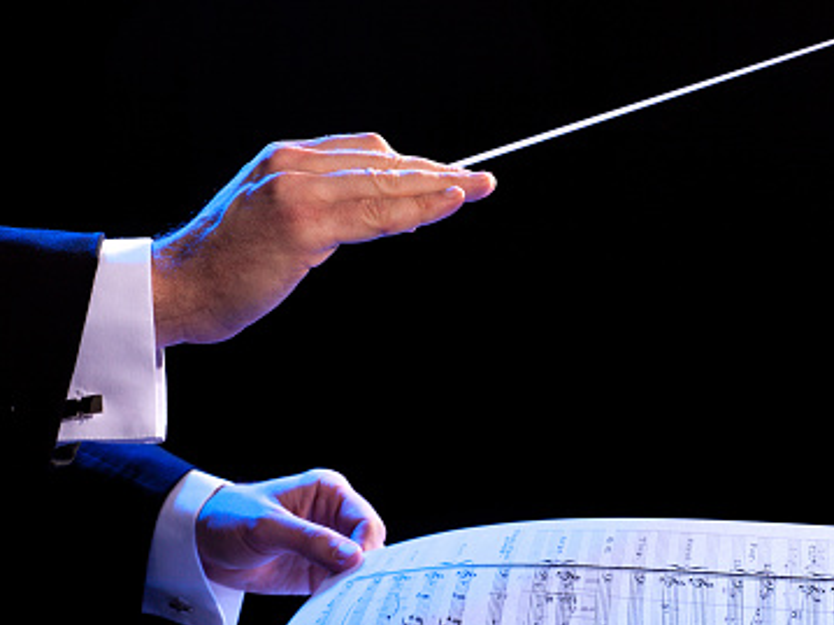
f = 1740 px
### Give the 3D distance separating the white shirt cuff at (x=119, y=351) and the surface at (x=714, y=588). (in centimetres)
34.3 centimetres

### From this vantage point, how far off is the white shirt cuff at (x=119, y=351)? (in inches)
37.0 inches

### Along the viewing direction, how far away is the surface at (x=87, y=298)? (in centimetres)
92.4 centimetres

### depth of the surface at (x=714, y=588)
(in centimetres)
85.7 centimetres

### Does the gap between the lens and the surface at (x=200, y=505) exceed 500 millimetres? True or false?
true

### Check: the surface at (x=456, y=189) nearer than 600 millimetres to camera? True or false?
false

